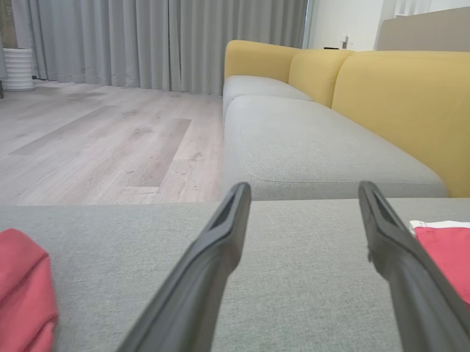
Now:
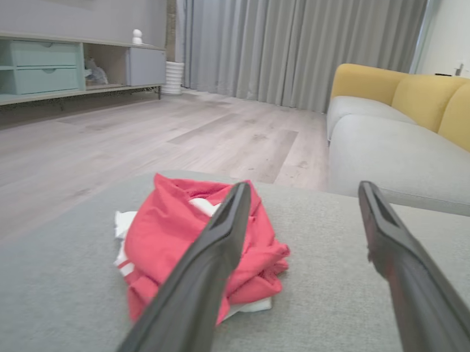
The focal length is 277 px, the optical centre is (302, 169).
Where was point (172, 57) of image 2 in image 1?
[13, 42]
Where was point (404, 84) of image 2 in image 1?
[297, 59]
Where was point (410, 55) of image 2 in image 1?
[301, 29]
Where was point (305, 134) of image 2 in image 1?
[200, 121]
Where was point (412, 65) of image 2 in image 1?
[303, 39]
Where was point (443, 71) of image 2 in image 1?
[331, 44]
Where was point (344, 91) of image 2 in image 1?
[237, 71]
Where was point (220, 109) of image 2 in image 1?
[89, 102]
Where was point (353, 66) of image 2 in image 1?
[243, 43]
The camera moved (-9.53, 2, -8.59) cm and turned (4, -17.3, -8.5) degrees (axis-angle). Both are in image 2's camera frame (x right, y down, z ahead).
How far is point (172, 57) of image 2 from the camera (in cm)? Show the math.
In image 1: (13, 42)
Lens distortion: too large to triangulate
Depth by eye ≈ 298.7 cm
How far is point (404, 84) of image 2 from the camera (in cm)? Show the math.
In image 1: (297, 59)
Lens distortion: small
Corrected for the turn = (297, 59) rotated by (-4, 17.3, 8.5) degrees = (397, 83)
Shift in x = 397 - 404 = -7 px, too small to triangulate
Depth by eye ≈ 246.4 cm
